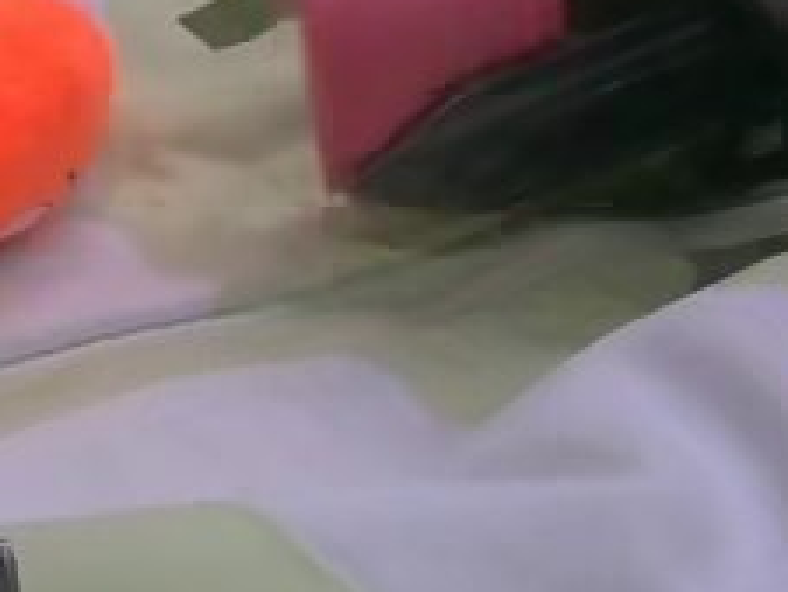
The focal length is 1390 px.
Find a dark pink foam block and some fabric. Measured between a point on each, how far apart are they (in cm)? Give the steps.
Dark pink foam block: at (408, 15), depth ≈ 25.2 cm
Fabric: at (478, 565), depth ≈ 15.9 cm
Offset across the image ≈ 9.6 cm
Depth offset = 25.2 - 15.9 = 9.3 cm
Straight-line distance = √(offset across the image² + depth offset²) = √(9.6² + 9.3²) = 13.4 cm
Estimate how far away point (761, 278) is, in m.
0.200
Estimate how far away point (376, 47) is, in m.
0.254
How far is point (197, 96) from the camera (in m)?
0.312
